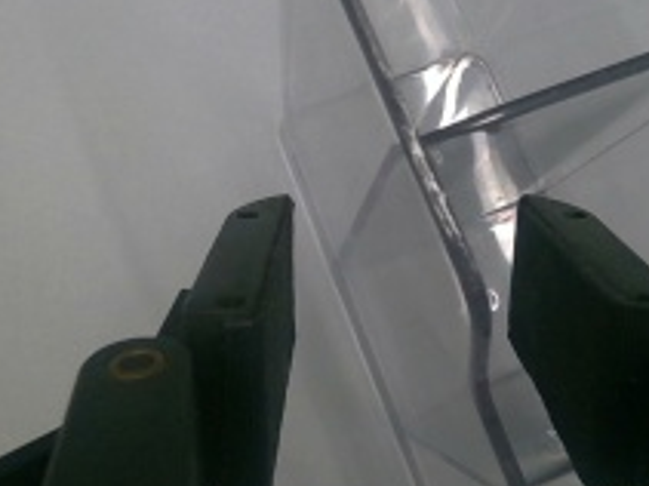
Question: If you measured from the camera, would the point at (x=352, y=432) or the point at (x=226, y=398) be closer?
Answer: The point at (x=226, y=398) sits closer.

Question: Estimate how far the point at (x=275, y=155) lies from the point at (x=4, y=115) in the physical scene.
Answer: It comes to 2.7 inches.

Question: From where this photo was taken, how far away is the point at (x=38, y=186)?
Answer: 6.4 inches or so.

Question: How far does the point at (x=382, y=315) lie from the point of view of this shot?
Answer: The point at (x=382, y=315) sits about 6.5 inches away.

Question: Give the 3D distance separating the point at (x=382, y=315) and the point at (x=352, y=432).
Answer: Just about 1.1 inches.

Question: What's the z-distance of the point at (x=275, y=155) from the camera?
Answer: It's roughly 6.6 inches from the lens.

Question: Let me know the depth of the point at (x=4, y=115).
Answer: 6.5 inches.

